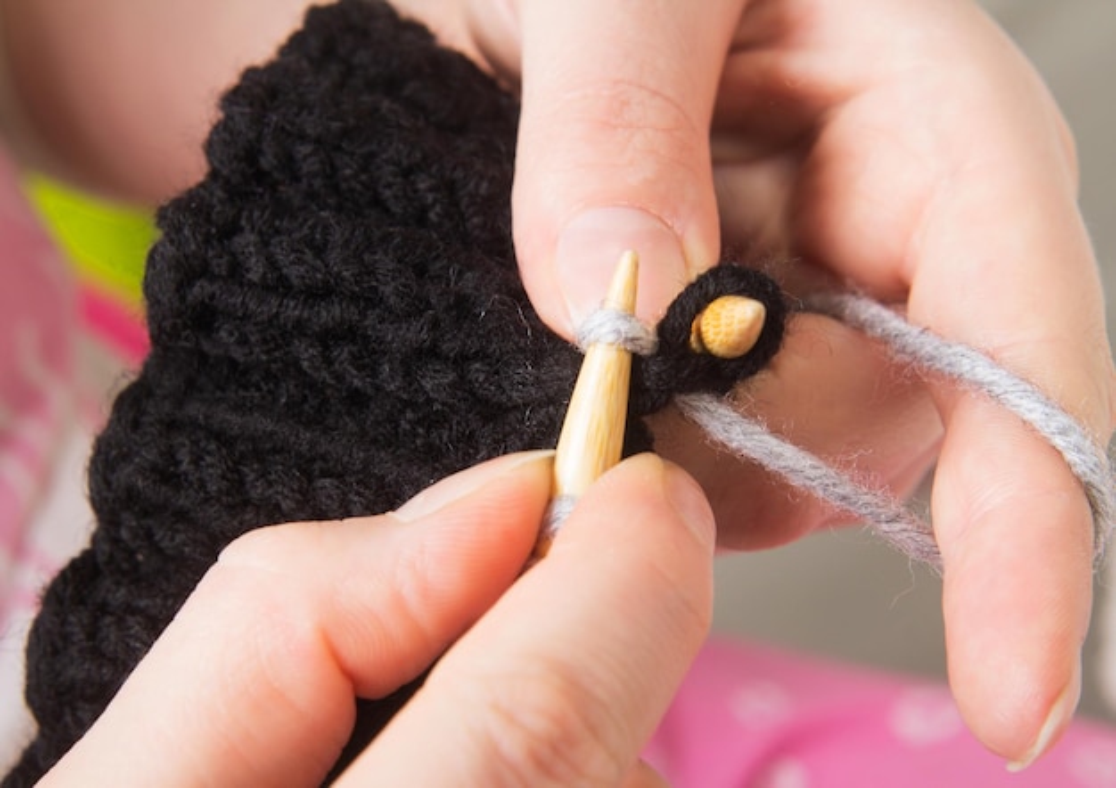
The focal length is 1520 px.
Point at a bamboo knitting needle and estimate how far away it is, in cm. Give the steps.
Location: (596, 402)
Opposite edges: (542, 555), (635, 255)
Size in pixels = √((635 − 542)² + (555 − 255)²) = 314 px
Actual size ≈ 3.2 cm
Distance = focal length × actual size / size in pixels = 1520 × 3.2 / 314 = 15.5 cm
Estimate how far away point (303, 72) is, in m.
0.18
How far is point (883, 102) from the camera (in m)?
0.21
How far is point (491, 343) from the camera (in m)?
0.17
